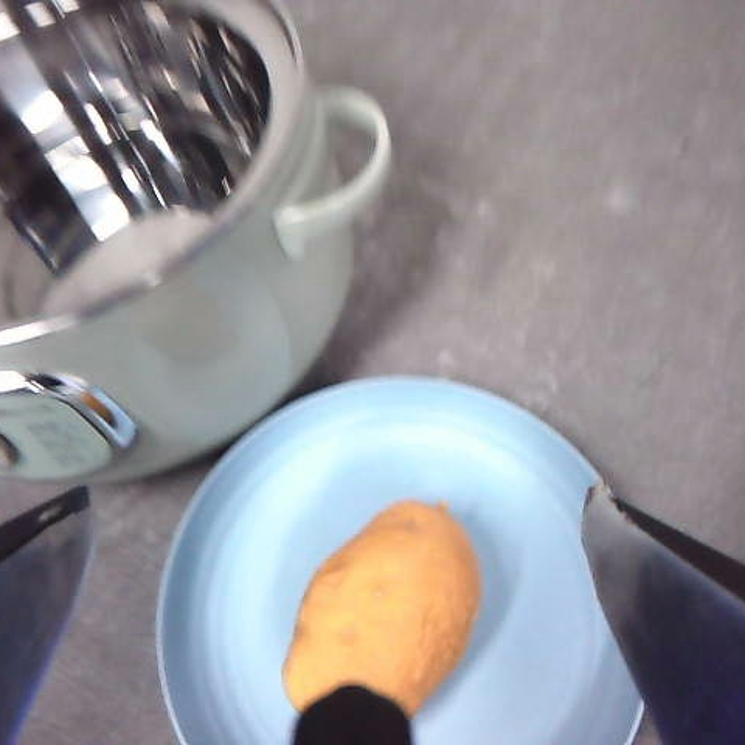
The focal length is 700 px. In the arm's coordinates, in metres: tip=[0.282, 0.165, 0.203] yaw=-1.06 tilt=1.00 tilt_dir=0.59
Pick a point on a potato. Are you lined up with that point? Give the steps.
Potato: pixel (390, 607)
Going straight down, the gripper lands at: (385, 672)
Offset right in the picture ~ 0.003 m
Offset up in the picture ~ 0.020 m
Picture right, in the arm's axes = (cos(yaw), sin(yaw)) = (cos(-1.06), sin(-1.06)) = (0.489, -0.872)
Picture up, in the arm's axes = (-sin(yaw), cos(yaw)) = (0.872, 0.489)
Move = offset right * picture right + offset up * picture up = 0.003 * (0.489, -0.872) + 0.020 * (0.872, 0.489) = (0.019, 0.007) m
New position = tip + move = (0.282, 0.165) + (0.019, 0.007) = (0.301, 0.172) m
Distance to move = sqrt(0.019**2 + 0.007**2) = 0.02025 m
Lined up (within 0.02 m)? 0.02025 >= 0.02, so no
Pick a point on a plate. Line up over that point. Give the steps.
Plate: pixel (284, 514)
Going straight down, the gripper lands at: (385, 672)
Offset right in the picture ~ -0.049 m
Offset up in the picture ~ 0.081 m
Picture right, in the arm's axes = (cos(yaw), sin(yaw)) = (cos(-1.06), sin(-1.06)) = (0.489, -0.872)
Picture up, in the arm's axes = (-sin(yaw), cos(yaw)) = (0.872, 0.489)
Move = offset right * picture right + offset up * picture up = -0.049 * (0.489, -0.872) + 0.081 * (0.872, 0.489) = (0.047, 0.082) m
New position = tip + move = (0.282, 0.165) + (0.047, 0.082) = (0.329, 0.247) m
Distance to move = sqrt(0.047**2 + 0.082**2) = 0.095 m
Lined up before moving (within 0.02 m)? 0.095 >= 0.02, so no
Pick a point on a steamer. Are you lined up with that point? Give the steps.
Steamer: pixel (67, 187)
Going straight down, the gripper lands at: (385, 672)
Offset right in the picture ~ -0.170 m
Offset up in the picture ~ 0.257 m
Picture right, in the arm's axes = (cos(yaw), sin(yaw)) = (cos(-1.06), sin(-1.06)) = (0.489, -0.872)
Picture up, in the arm's axes = (-sin(yaw), cos(yaw)) = (0.872, 0.489)
Move = offset right * picture right + offset up * picture up = -0.170 * (0.489, -0.872) + 0.257 * (0.872, 0.489) = (0.141, 0.274) m
New position = tip + move = (0.282, 0.165) + (0.141, 0.274) = (0.423, 0.439) m
Distance to move = sqrt(0.141**2 + 0.274**2) = 0.308 m
Lined up (within 0.02 m)? 0.308 >= 0.02, so no
